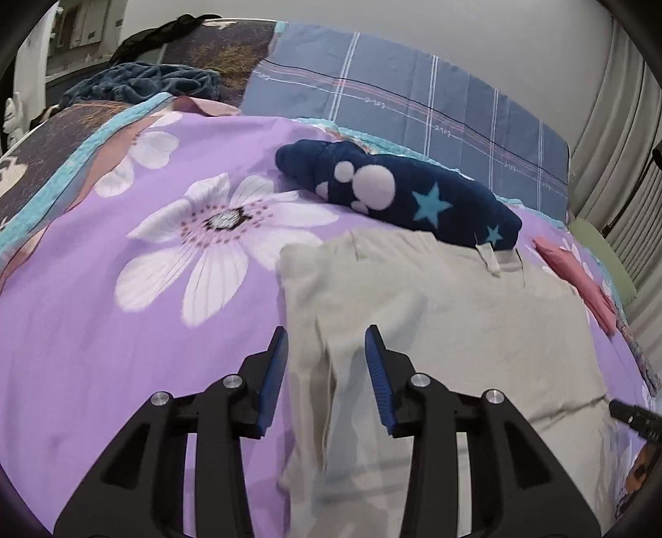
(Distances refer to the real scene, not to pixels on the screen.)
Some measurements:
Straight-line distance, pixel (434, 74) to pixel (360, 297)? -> 94.8 cm.
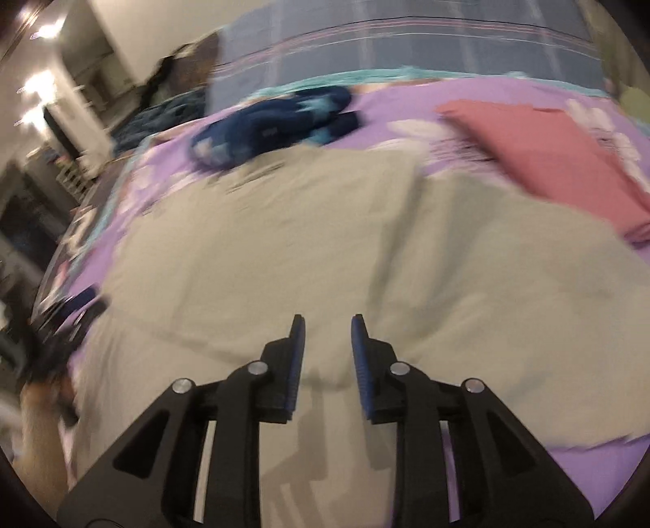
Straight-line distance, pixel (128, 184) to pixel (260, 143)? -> 58.9 cm.
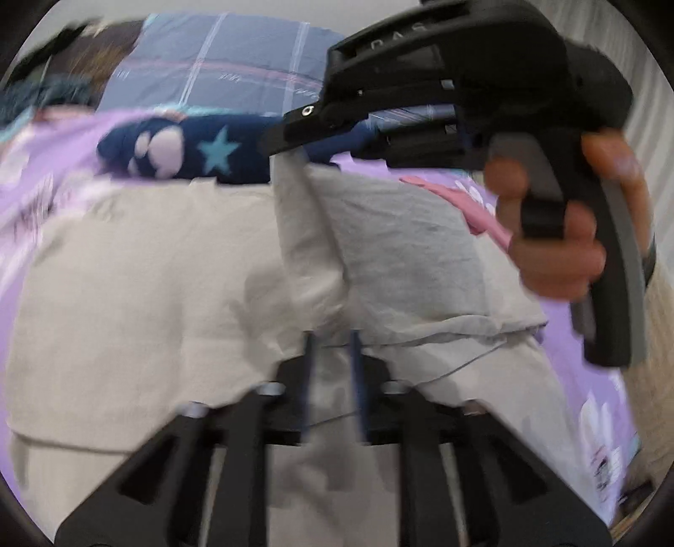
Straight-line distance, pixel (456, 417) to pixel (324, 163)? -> 27.7 cm.
